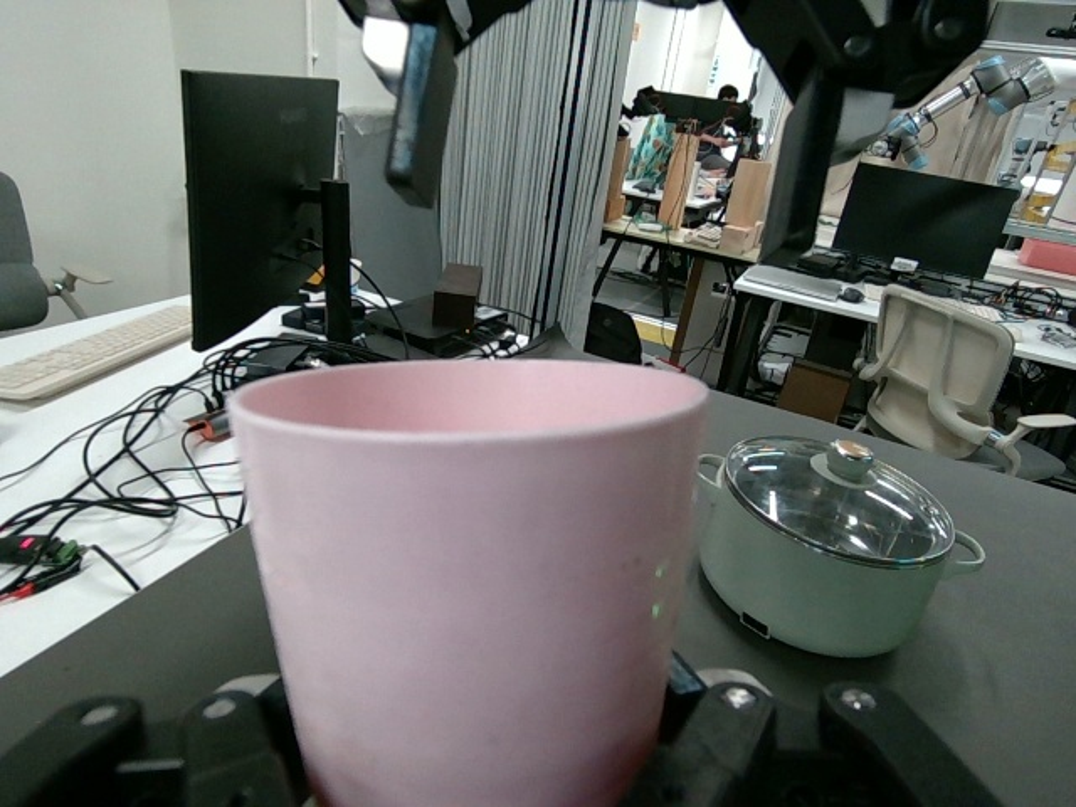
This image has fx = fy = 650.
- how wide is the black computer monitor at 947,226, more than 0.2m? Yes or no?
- Yes
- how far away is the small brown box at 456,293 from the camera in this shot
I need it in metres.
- Approximately 1.234m
